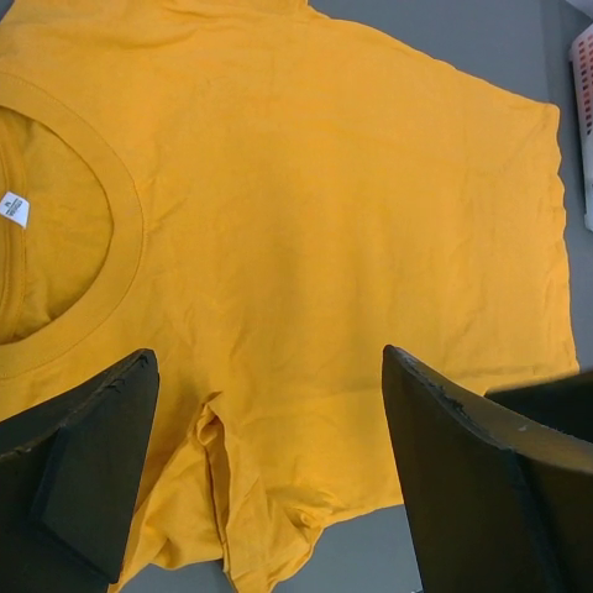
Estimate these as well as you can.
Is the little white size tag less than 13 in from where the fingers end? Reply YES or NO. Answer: YES.
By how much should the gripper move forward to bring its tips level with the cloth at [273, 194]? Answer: ~8.8 in.
